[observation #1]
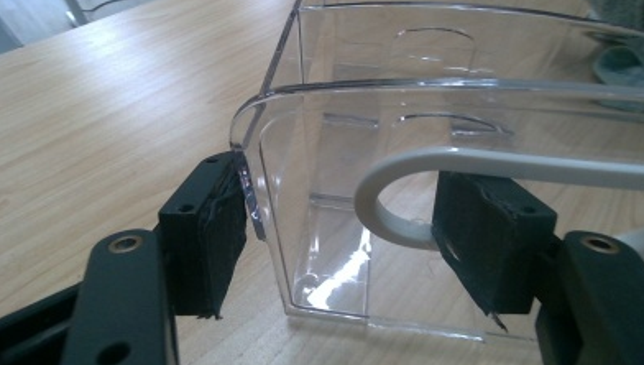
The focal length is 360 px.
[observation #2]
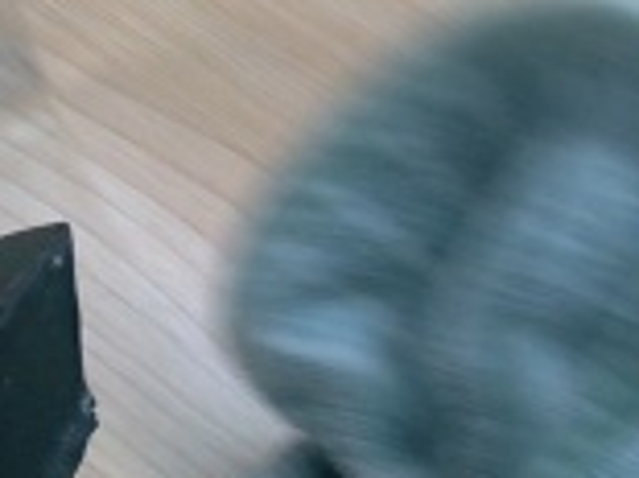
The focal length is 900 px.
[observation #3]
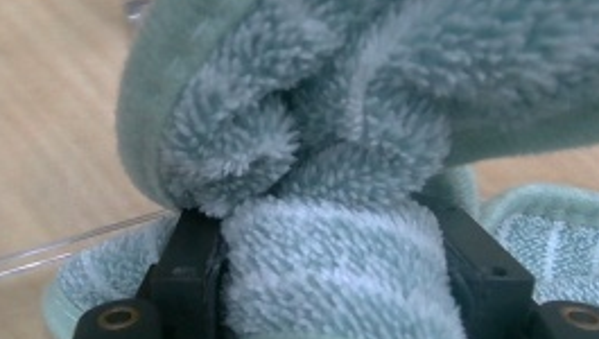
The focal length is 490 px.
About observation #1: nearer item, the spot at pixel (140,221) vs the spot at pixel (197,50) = spot at pixel (140,221)
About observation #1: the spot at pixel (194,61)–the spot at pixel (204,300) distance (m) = 0.306
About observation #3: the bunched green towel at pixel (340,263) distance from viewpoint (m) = 0.073
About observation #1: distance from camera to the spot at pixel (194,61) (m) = 0.336
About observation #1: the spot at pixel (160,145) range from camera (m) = 0.265
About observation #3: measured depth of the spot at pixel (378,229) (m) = 0.078
